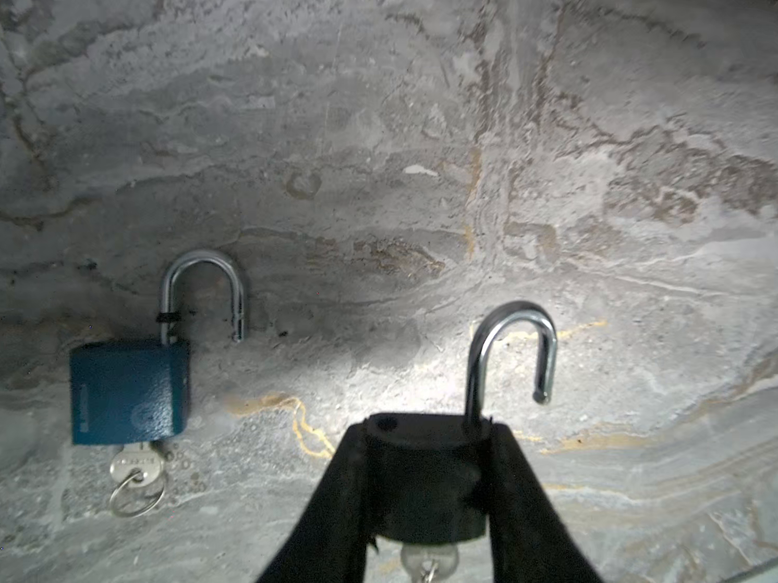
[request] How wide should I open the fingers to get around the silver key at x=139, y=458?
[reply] 0.8 inches.
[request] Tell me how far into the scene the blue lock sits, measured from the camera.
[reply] 5.3 inches.
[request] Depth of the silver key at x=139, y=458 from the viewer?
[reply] 5.6 inches.
